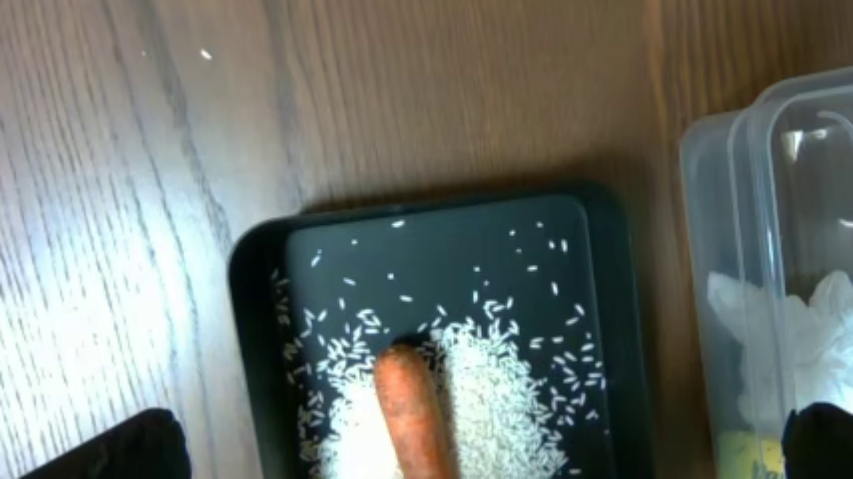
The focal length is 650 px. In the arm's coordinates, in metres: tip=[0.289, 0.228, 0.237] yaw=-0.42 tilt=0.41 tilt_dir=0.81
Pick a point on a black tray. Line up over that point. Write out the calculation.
Black tray: at (448, 238)
Spot straight below the gripper: (412, 242)
Error right in the image ≈ 0.018 m
Error up in the image ≈ 0.003 m
Image right, in the arm's axes = (cos(yaw), sin(yaw)) = (cos(-0.42), sin(-0.42)) = (0.913, -0.408)
Image up, in the arm's axes = (-sin(yaw), cos(yaw)) = (0.408, 0.913)
Move = error right × image right + error up × image up = 0.018 × (0.913, -0.408) + 0.003 × (0.408, 0.913) = (0.018, -0.005) m
New position = tip + move = (0.289, 0.228) + (0.018, -0.005) = (0.307, 0.223) m
Length of the move = √(0.018² + (-0.005)²) = 0.019 m
Lined up already (within 0.02 m)? 0.019 < 0.02, so yes
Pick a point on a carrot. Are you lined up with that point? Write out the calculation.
Carrot: at (404, 384)
Spot straight below the gripper: (412, 242)
Error right in the image ≈ -0.005 m
Error up in the image ≈ -0.067 m
Image right, in the arm's axes = (cos(yaw), sin(yaw)) = (cos(-0.42), sin(-0.42)) = (0.913, -0.408)
Image up, in the arm's axes = (-sin(yaw), cos(yaw)) = (0.408, 0.913)
Move = error right × image right + error up × image up = -0.005 × (0.913, -0.408) + (-0.067) × (0.408, 0.913) = (-0.032, -0.059) m
New position = tip + move = (0.289, 0.228) + (-0.032, -0.059) = (0.257, 0.169) m
Length of the move = √((-0.032)² + (-0.059)²) = 0.067 m
Lined up (within 0.02 m)? 0.067 ≥ 0.02, so no
